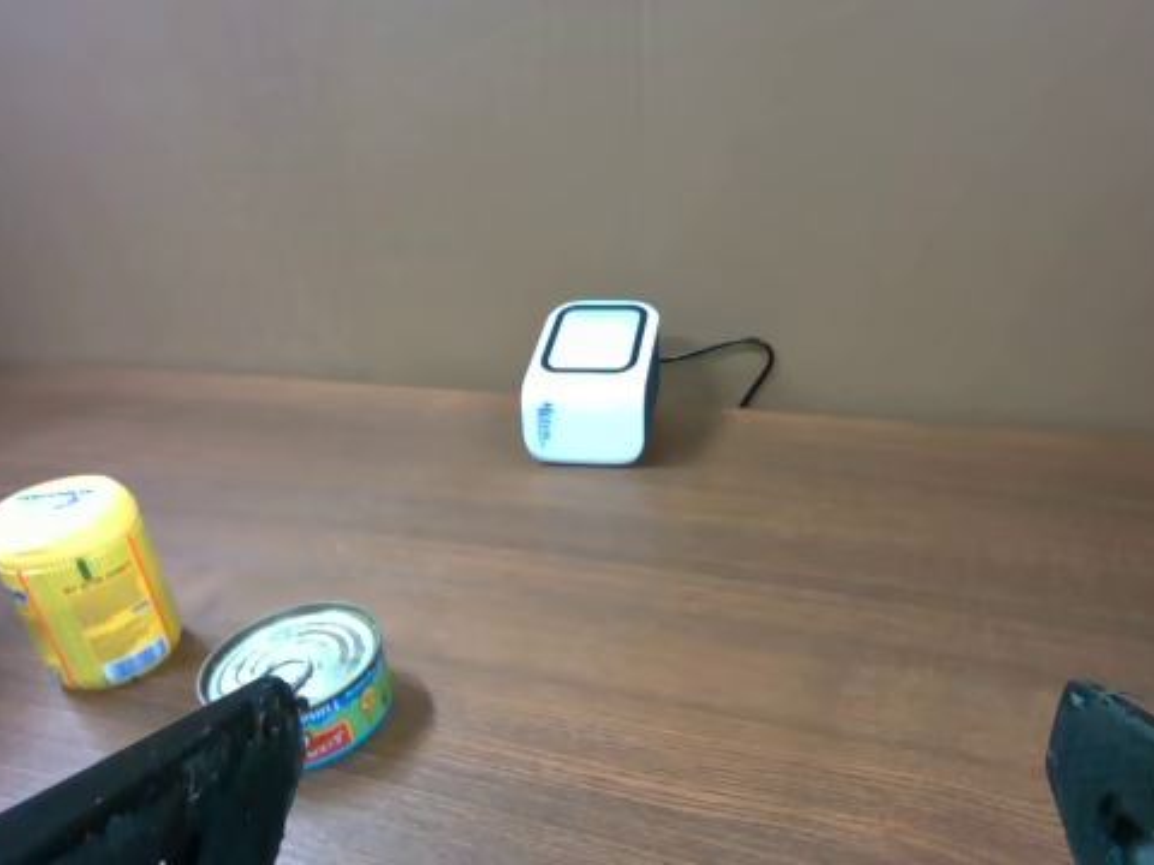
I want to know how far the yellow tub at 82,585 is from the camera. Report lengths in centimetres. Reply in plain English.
The depth of the yellow tub at 82,585 is 34.2 cm.

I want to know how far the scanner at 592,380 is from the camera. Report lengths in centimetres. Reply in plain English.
The depth of the scanner at 592,380 is 54.8 cm.

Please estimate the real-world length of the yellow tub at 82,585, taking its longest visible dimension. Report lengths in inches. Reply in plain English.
Measured end to end, the yellow tub at 82,585 is approximately 4.0 in.

